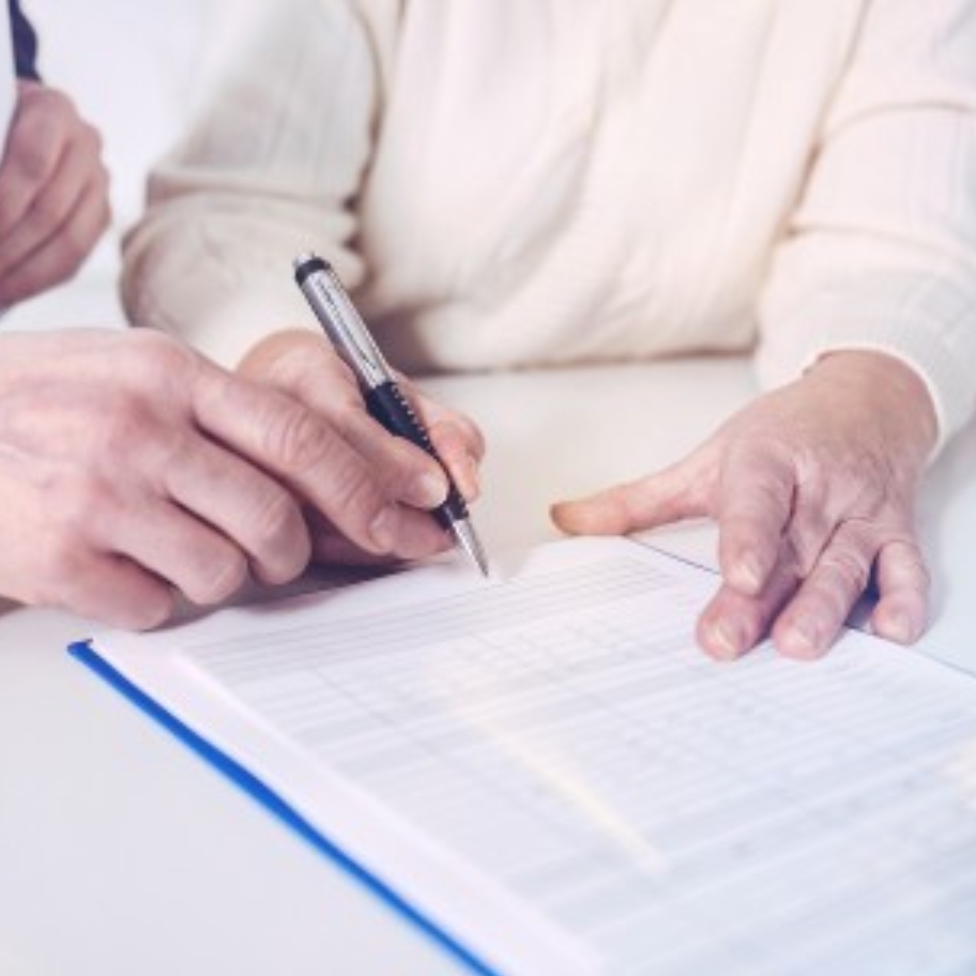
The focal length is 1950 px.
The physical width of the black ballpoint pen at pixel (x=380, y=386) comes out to 0.5 in.
